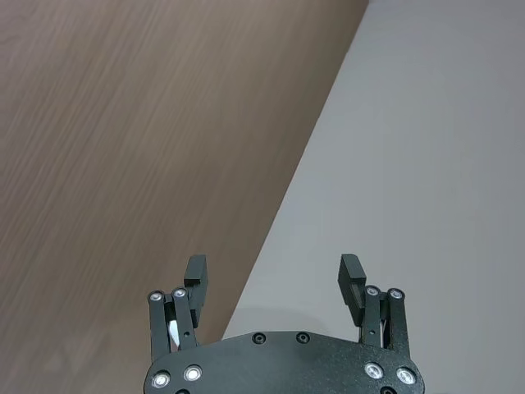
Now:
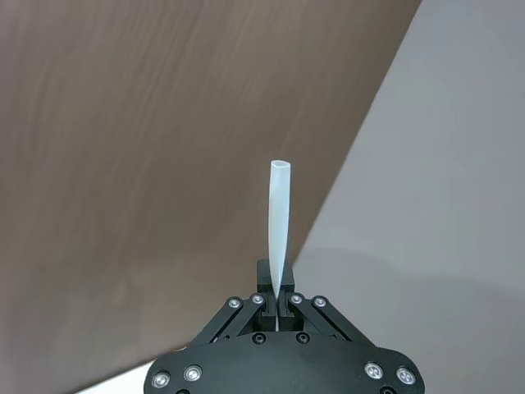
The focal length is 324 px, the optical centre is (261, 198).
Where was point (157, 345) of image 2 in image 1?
out of view
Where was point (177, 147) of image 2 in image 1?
[88, 218]
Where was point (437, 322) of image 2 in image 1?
hidden
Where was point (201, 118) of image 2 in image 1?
[115, 190]
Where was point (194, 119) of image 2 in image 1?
[107, 191]
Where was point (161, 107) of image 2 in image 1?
[69, 182]
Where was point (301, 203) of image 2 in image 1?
[229, 264]
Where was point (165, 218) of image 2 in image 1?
[73, 290]
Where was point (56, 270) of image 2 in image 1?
out of view
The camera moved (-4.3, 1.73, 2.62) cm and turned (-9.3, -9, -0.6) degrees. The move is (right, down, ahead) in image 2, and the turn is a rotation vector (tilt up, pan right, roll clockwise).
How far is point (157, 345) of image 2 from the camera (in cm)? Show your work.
Match in image 1: out of view, so can't triangulate
Estimated depth ~ 50.8 cm
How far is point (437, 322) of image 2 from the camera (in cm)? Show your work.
Match in image 1: hidden, so can't triangulate
Estimated depth ~ 61.9 cm
